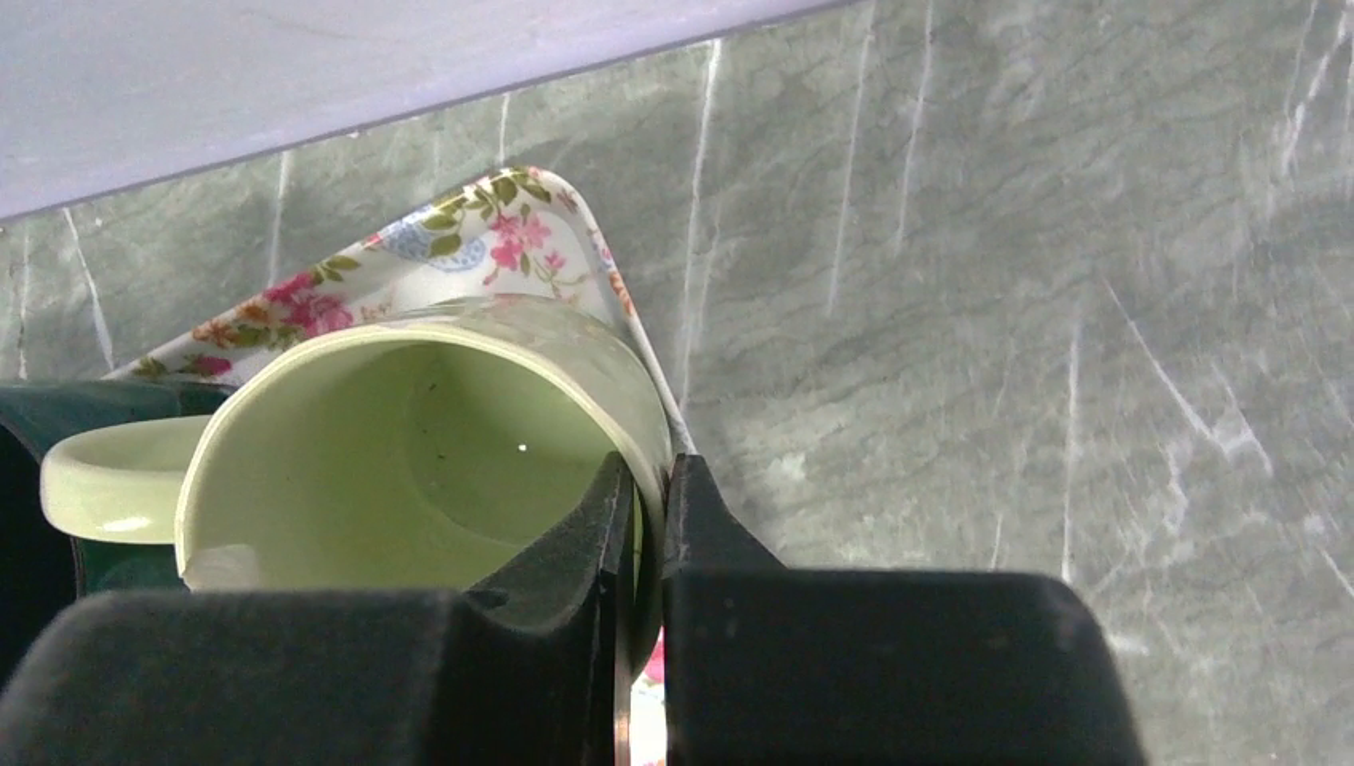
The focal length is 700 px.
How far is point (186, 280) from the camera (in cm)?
24.3
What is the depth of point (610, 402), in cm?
12.6
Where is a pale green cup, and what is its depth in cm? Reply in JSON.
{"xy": [406, 447], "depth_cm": 18.6}
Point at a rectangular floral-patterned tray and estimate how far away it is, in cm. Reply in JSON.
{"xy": [505, 238], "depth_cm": 22.0}
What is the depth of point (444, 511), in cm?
19.0
